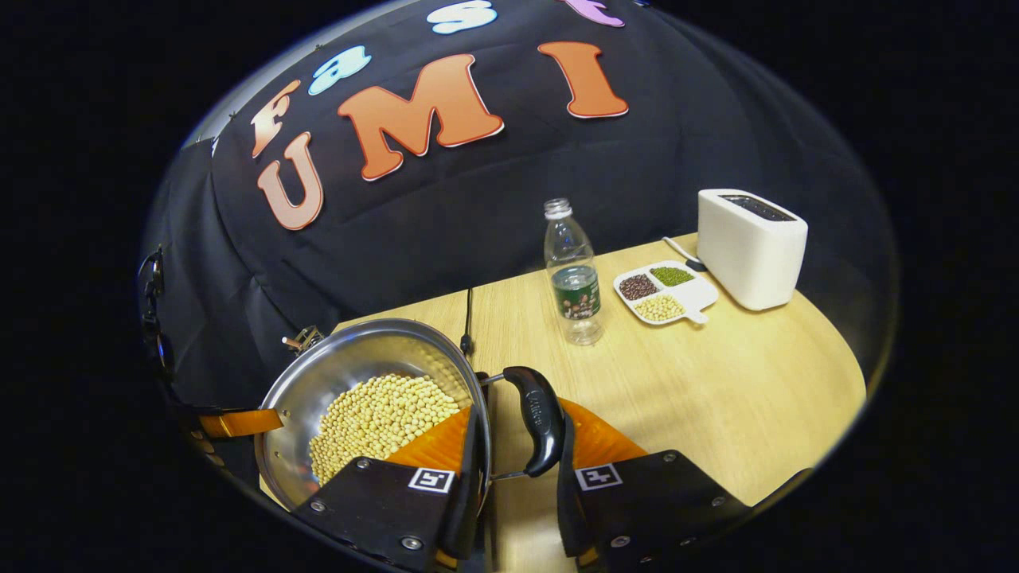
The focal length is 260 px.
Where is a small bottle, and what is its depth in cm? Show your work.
Position in the image: (568, 245)
Opposite edges: (548, 275), (595, 268)
Apparent size = √((595 - 548)² + (275 - 268)²) = 48 px
Actual size ≈ 5.7 cm
Distance from the camera = focal length · actual size / apparent size = 260 · 5.7 / 48 = 30.9 cm
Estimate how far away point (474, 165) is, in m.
0.49
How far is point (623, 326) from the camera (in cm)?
36.6
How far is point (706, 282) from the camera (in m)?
0.34
